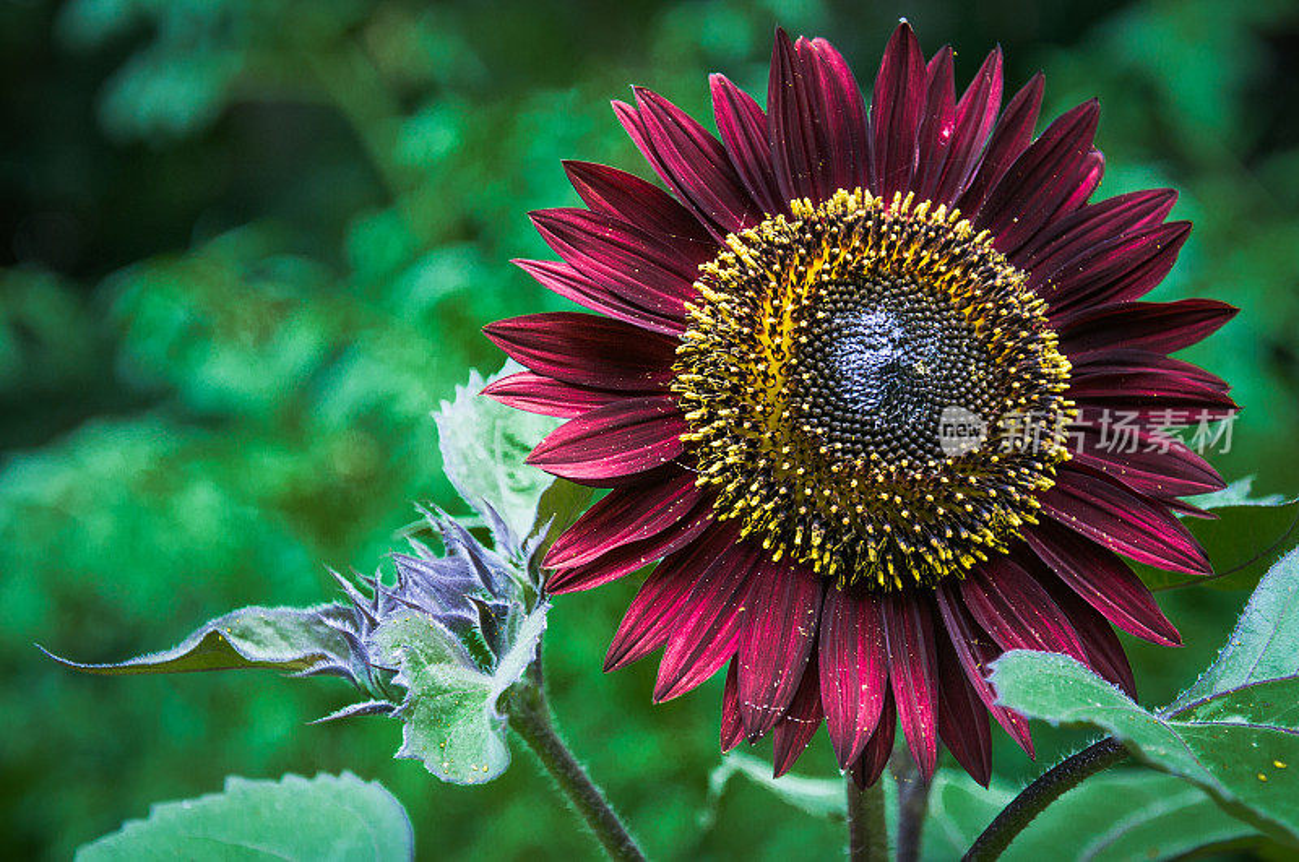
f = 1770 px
the sunflower @ 869,400–the dark red petal @ 586,349 distance: 1.8 inches.
the flower disc @ 874,392 camera range: 11.4 inches.
the sunflower @ 869,400 z distance from camera: 11.4 inches.
